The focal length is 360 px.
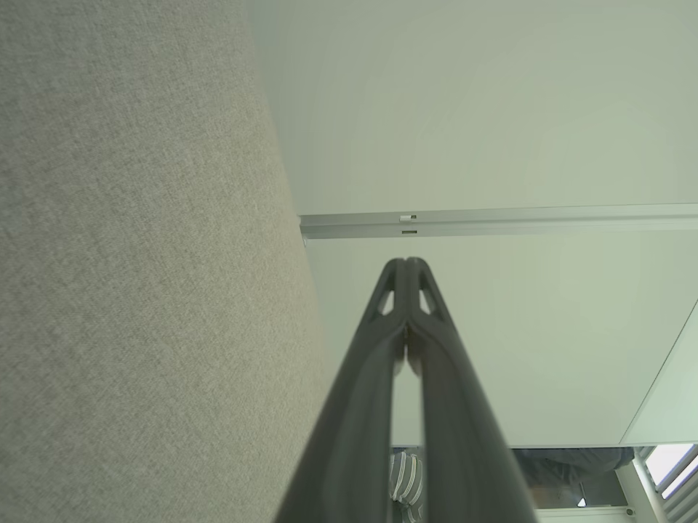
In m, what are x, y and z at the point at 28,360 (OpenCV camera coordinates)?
(-0.113, 0.035, 0.136)

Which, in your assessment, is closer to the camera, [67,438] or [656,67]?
[67,438]

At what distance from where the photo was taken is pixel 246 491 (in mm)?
276

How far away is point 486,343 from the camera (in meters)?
0.965

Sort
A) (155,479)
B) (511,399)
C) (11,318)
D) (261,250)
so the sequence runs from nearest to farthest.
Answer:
(11,318)
(155,479)
(261,250)
(511,399)

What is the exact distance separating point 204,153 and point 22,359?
5.79 inches

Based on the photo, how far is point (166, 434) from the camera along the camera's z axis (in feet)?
0.659

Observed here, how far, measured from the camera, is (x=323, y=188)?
0.777 meters

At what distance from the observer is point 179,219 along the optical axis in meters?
0.212

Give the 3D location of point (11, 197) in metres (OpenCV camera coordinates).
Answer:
(-0.114, -0.022, 0.129)

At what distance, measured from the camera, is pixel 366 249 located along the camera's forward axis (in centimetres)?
86.1

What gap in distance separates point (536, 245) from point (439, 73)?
42.8 cm

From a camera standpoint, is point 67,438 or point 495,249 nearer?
point 67,438

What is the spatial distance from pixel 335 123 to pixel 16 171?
597 mm

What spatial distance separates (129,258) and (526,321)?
3.023ft

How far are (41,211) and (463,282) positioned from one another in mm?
823

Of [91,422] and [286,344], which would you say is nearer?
[91,422]

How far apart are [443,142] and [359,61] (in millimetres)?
204

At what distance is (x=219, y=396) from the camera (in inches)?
9.76

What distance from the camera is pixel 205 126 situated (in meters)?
0.237

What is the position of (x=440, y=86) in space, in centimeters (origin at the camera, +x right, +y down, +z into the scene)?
(15.8, -30.1, 58.4)

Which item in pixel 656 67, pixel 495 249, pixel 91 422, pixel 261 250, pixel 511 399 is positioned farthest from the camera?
pixel 511 399

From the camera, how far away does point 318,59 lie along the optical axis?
607 mm
